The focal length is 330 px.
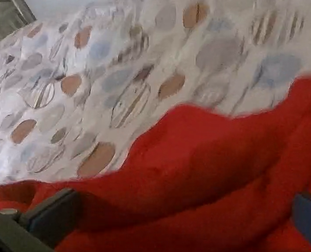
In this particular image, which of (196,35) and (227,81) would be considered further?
(196,35)

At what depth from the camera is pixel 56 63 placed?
0.791 m

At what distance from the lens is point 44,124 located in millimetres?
644

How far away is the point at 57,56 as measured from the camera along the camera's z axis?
2.617 feet

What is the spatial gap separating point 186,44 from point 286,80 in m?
0.205

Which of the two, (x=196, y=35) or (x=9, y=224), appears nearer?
(x=9, y=224)

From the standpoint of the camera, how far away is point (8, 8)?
1849 millimetres

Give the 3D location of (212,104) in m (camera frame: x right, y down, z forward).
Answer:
(0.068, -0.026, 0.389)

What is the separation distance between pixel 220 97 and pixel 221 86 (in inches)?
0.84

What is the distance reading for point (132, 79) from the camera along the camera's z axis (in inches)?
21.73

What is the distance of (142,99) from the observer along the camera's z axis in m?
0.487

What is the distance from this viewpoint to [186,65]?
47.3 cm

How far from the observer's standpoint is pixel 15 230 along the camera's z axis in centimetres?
8.1

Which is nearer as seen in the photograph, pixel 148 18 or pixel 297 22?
pixel 297 22

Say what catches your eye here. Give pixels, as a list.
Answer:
- red garment [226, 164]

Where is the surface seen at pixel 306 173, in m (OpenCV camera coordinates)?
(0.081, 0.027, 0.165)

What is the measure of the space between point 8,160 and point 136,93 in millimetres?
328

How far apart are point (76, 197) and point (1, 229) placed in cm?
5.0
